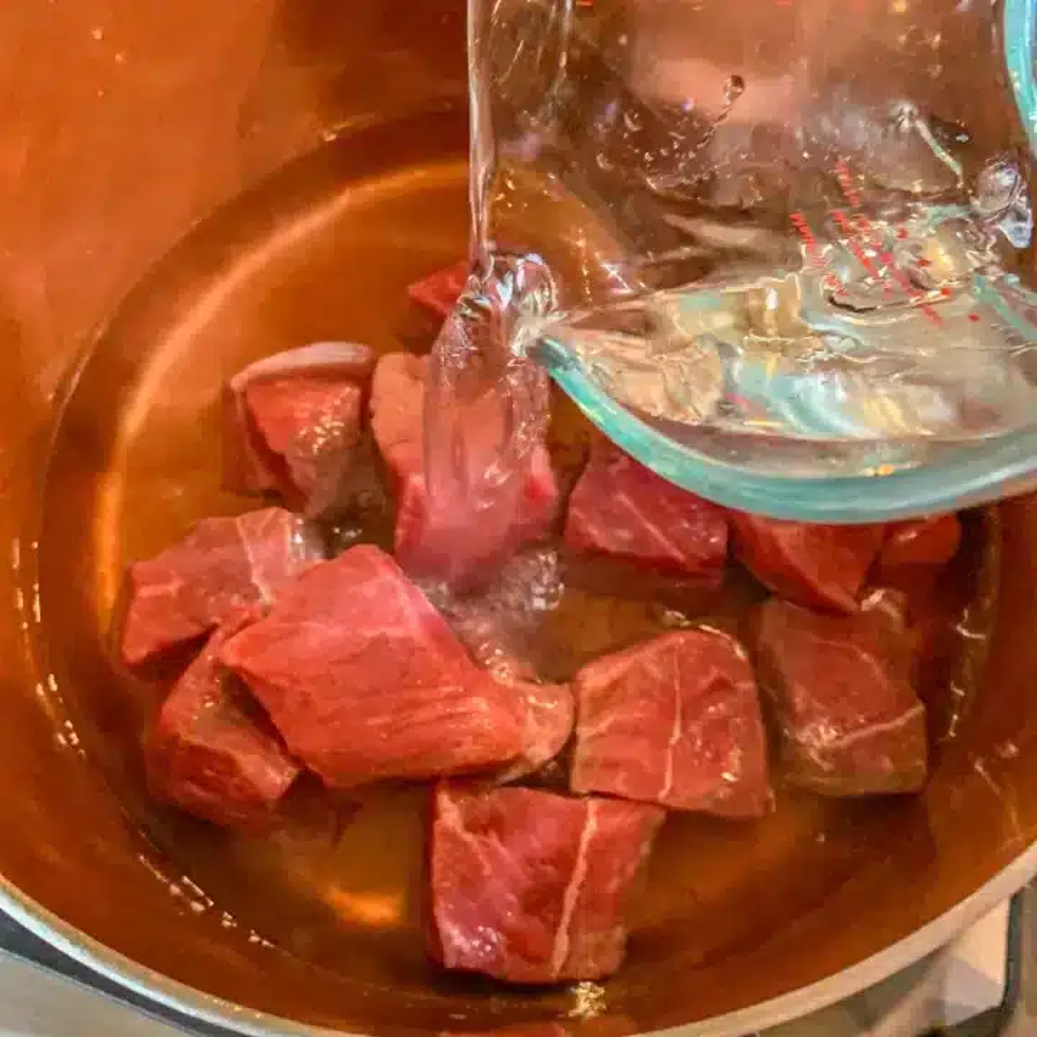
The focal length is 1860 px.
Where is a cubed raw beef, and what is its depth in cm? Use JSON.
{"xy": [372, 677], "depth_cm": 32.6}
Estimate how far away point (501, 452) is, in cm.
34.7
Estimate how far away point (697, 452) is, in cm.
29.3
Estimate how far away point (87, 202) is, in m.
0.369
